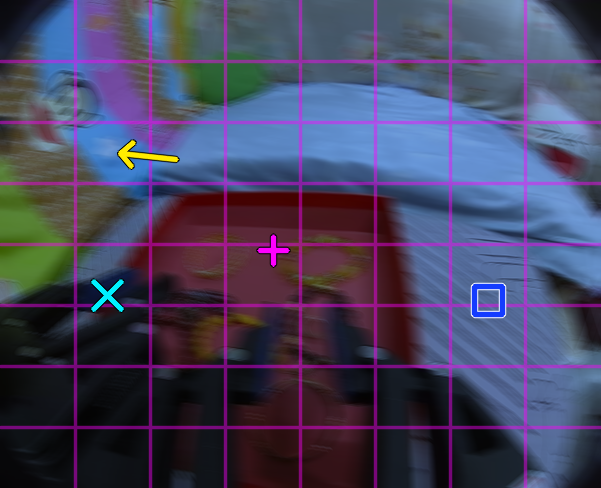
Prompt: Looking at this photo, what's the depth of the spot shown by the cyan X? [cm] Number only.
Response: 11.0

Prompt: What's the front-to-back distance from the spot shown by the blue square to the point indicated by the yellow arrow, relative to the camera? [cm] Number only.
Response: 17.4

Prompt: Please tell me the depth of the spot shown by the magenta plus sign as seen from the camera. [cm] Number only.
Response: 23.8

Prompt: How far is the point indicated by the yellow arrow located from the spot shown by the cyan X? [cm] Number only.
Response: 42.0

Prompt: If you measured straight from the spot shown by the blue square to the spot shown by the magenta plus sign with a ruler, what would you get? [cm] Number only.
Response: 22.8

